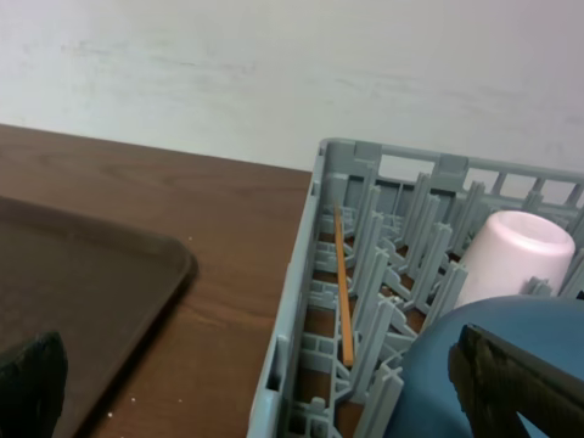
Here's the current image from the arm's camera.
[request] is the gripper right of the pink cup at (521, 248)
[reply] no
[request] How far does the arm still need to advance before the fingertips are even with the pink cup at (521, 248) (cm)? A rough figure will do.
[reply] 17
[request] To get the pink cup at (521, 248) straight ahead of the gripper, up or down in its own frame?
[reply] down
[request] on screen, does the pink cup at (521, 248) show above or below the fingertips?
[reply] above
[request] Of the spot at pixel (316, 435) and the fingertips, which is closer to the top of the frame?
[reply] the fingertips
